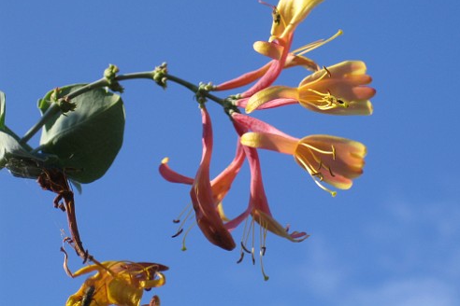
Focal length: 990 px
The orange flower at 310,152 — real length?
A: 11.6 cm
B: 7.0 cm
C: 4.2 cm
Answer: C
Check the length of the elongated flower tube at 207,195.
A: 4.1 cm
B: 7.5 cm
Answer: A
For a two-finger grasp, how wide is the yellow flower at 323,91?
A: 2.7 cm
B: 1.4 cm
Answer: B
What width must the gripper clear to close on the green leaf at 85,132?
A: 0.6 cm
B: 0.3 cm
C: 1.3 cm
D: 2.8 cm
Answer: D
